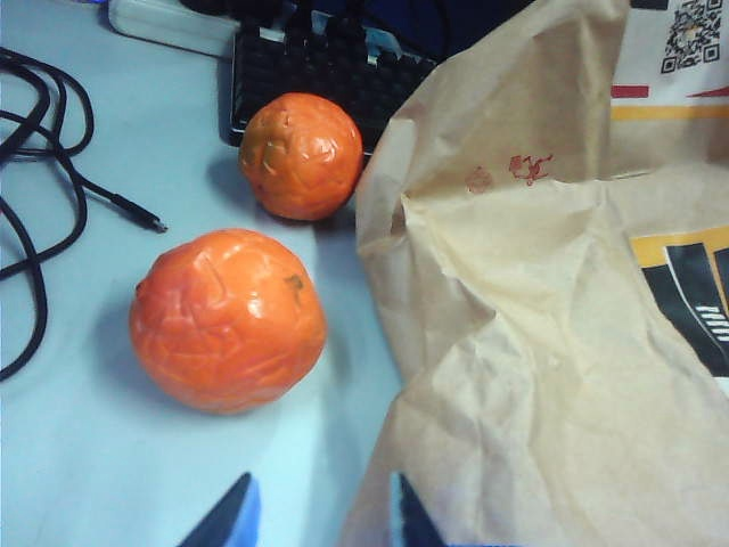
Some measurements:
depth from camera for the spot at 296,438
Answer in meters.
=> 0.235 meters
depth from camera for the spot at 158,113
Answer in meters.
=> 0.374 meters
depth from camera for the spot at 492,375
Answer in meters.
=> 0.184 meters
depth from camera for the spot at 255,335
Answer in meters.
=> 0.192 meters
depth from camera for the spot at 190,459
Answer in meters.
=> 0.214 meters
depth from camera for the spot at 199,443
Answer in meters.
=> 0.220 meters
